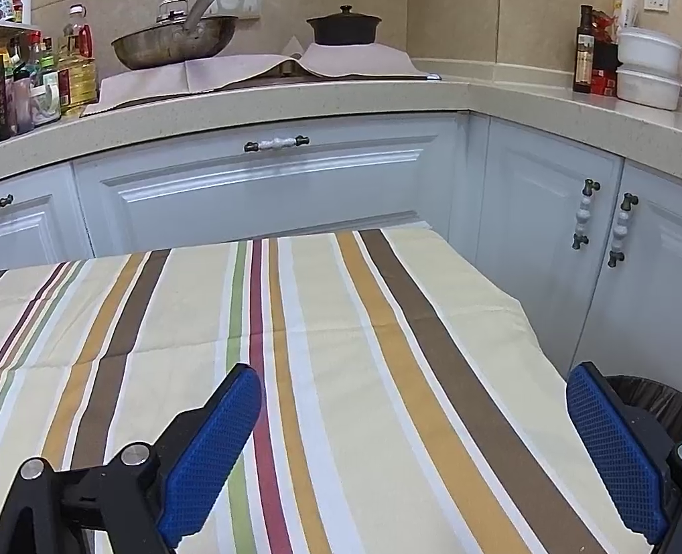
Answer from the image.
What's the extra depth of pixel (153, 23) beyond pixel (242, 335)? Report lengths in centimeters. No need to be exact. Spell it out.
Answer:
sixty centimetres
Which is closer to where the photo was taken from, pixel (561, 406) or pixel (379, 66)?
Answer:
pixel (561, 406)
Which of pixel (331, 260) and pixel (649, 92) is the camera farther from?
Answer:
pixel (649, 92)
What depth would a depth sensor at the camera report for pixel (125, 96)? Report lengths in centimeters. No need to be exact. Spell it out.
Answer:
sixty-nine centimetres
